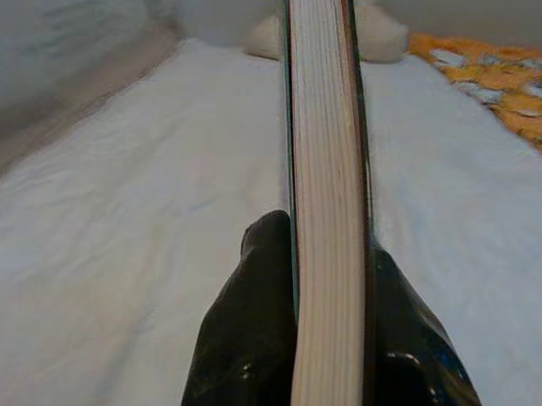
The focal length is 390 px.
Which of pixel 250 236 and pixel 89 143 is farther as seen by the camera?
pixel 89 143

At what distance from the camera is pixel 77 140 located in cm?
59.9

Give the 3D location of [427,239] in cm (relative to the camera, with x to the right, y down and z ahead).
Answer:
(17.5, 4.2, 42.5)

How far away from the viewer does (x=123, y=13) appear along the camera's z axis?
0.878 metres

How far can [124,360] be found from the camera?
294mm

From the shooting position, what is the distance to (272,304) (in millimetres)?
63

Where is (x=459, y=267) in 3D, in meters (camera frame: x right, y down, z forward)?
(0.195, 0.066, 0.392)

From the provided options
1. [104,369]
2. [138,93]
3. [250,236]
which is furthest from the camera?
[138,93]

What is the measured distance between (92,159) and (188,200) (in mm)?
179

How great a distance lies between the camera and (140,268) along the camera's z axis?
36.5 cm

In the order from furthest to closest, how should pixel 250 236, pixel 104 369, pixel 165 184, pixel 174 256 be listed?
pixel 165 184 → pixel 174 256 → pixel 104 369 → pixel 250 236

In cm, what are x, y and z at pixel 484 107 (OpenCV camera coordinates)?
(45.4, -20.1, 80.3)

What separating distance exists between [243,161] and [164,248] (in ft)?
0.691

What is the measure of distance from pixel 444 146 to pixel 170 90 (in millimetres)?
562

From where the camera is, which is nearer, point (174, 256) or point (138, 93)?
point (174, 256)

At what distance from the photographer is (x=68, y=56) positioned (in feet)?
2.142

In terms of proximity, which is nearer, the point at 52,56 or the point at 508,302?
the point at 508,302

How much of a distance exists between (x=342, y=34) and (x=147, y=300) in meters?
0.314

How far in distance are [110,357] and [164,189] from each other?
0.768 ft

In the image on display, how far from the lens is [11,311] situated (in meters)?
0.320

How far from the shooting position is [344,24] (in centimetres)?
7.0

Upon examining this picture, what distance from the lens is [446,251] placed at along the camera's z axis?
0.411m
